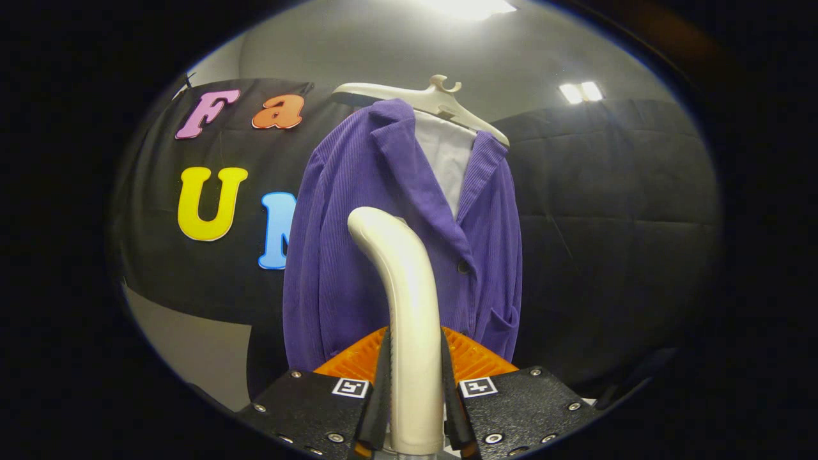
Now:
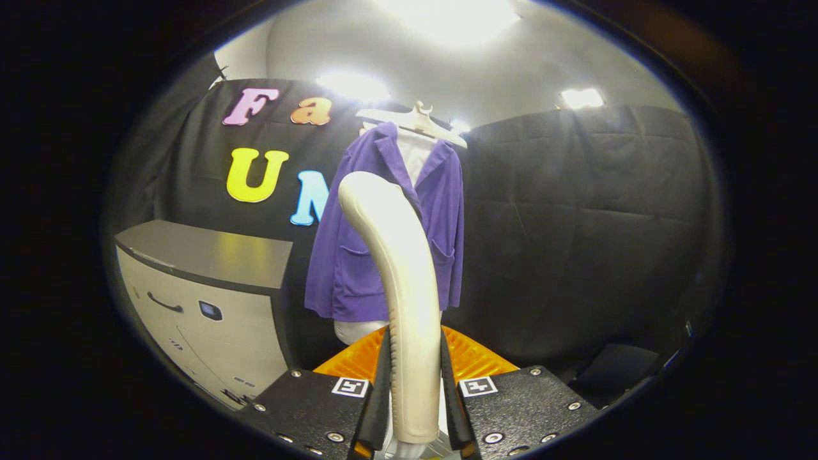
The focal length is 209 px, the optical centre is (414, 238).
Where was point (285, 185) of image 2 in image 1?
[247, 215]
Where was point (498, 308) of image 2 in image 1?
[540, 347]
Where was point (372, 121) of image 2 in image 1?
[364, 100]
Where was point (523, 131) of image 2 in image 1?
[543, 127]
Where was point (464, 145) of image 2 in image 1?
[505, 142]
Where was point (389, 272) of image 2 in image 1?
moved
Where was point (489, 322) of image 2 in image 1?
[529, 362]
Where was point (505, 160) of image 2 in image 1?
[529, 163]
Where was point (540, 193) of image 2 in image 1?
[583, 204]
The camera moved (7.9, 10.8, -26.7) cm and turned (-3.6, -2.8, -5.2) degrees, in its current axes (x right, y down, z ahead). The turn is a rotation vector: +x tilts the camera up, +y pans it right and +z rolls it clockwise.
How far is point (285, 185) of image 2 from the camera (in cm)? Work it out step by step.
Same point in image 1: (247, 215)
Lens distortion: too large to triangulate
Depth ≈ 83.5 cm
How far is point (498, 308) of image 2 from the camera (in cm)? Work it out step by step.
Same point in image 1: (540, 347)
Lens distortion: too large to triangulate
Depth ≈ 85.0 cm
